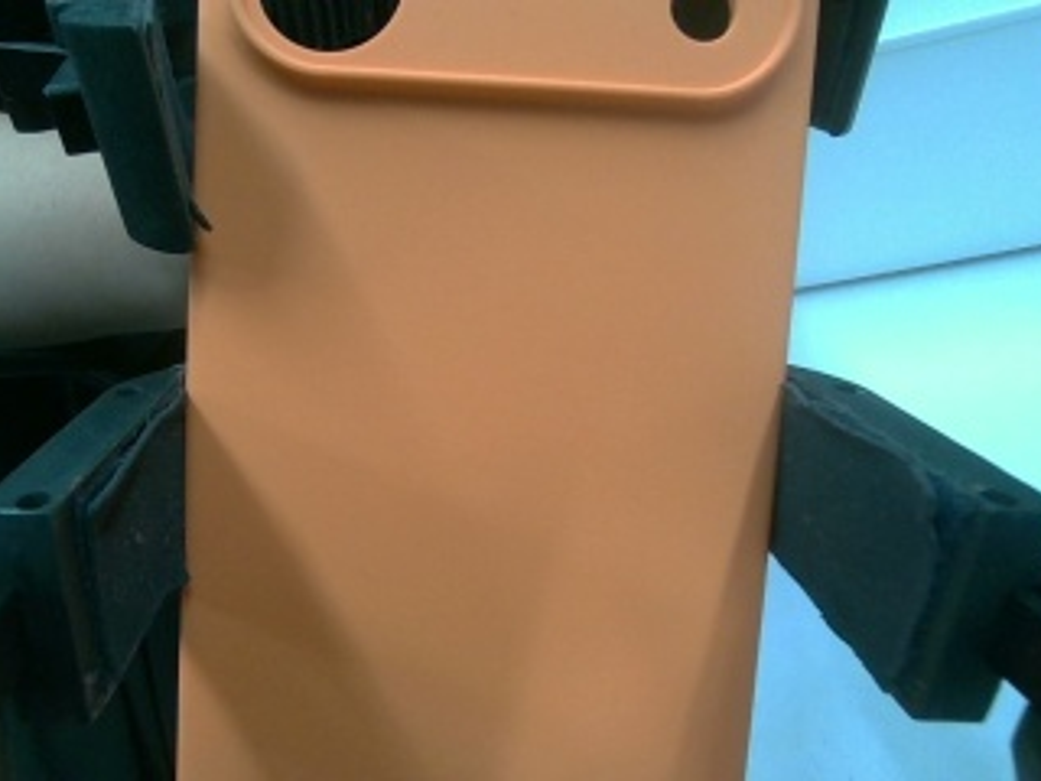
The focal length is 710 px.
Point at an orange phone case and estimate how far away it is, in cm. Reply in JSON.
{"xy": [502, 183], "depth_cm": 7.2}
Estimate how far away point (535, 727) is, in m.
0.081
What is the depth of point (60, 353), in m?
0.366
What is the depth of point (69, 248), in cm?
29.9
